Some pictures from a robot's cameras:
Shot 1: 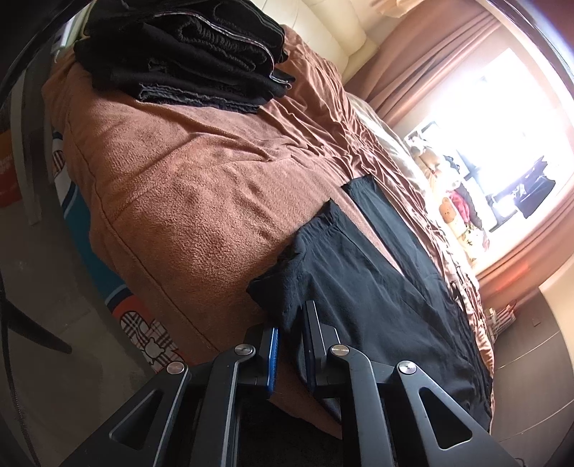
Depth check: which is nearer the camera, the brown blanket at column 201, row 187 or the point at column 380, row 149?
The brown blanket at column 201, row 187 is in front.

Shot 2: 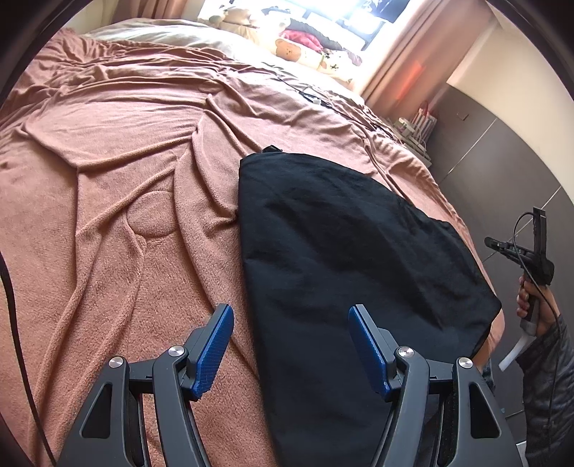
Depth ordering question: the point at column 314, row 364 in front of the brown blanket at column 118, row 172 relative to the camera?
yes

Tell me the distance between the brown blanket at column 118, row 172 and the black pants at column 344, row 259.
Straight line: 0.227 metres.

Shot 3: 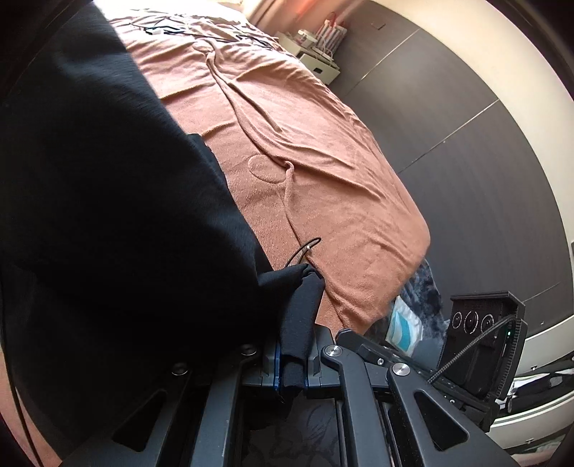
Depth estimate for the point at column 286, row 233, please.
0.257 metres or so.

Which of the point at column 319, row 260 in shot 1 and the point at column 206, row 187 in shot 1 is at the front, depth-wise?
The point at column 206, row 187 in shot 1 is closer to the camera.

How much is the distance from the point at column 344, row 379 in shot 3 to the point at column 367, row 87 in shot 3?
Roughly 1.600 metres.

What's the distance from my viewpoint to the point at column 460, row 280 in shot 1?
About 0.676 metres from the camera.

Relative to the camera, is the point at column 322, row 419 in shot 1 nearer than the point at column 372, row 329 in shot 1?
yes

